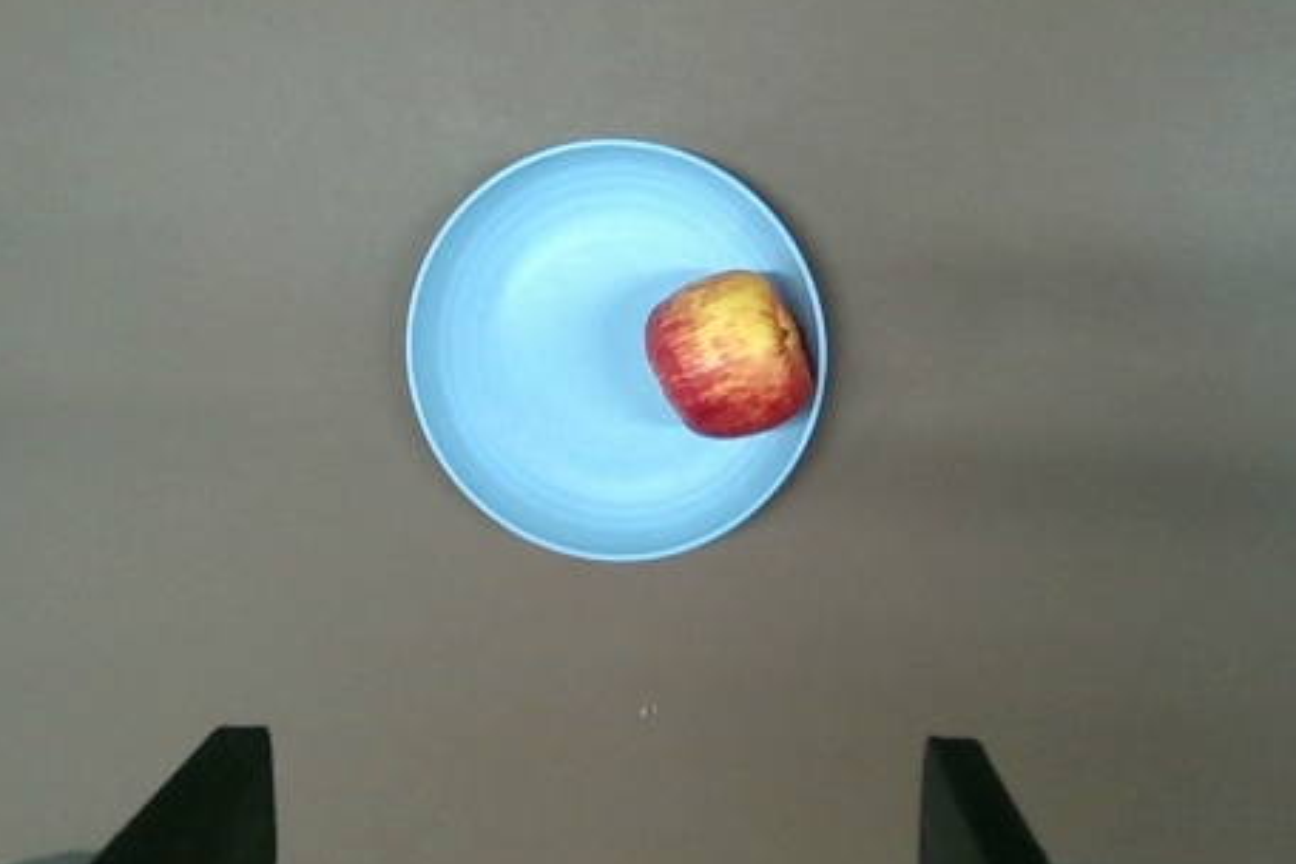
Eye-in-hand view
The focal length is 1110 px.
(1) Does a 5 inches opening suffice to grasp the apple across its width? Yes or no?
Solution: yes
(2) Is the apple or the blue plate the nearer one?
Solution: the apple
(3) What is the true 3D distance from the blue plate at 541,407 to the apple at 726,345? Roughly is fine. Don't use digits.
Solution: five inches
